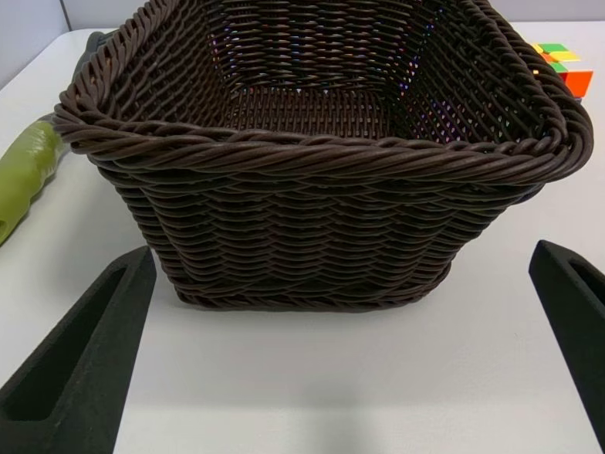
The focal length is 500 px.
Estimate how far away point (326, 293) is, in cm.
23.8
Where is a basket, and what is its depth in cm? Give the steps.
Location: (319, 154)
Opposite edges: (86, 155), (590, 155)
Size in the image = 590 - 86 = 504 px
Physical size ≈ 17.0 cm
Distance = focal length * physical size / size in the image = 500 * 17.0 / 504 = 16.9 cm
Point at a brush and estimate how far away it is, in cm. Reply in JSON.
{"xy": [7, 193], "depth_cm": 29.2}
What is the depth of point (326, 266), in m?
0.220
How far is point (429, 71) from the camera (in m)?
0.326
